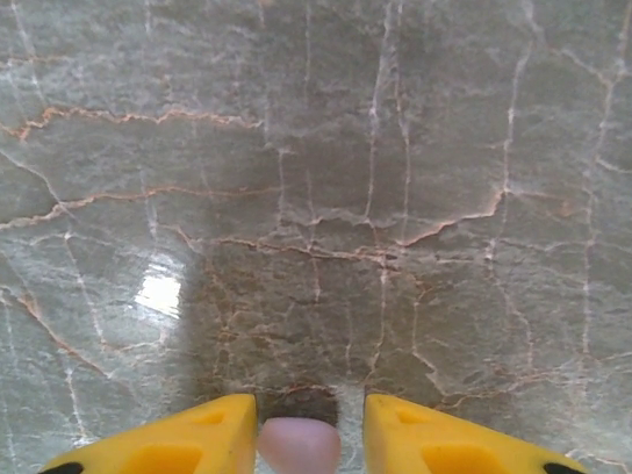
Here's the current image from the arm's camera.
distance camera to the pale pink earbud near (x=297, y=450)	9cm
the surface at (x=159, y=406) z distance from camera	9cm
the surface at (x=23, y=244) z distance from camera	8cm
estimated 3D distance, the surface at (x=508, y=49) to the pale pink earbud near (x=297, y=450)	8cm
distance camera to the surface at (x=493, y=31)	7cm
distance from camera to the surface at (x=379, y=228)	8cm
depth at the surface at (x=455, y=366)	9cm
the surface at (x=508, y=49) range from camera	7cm
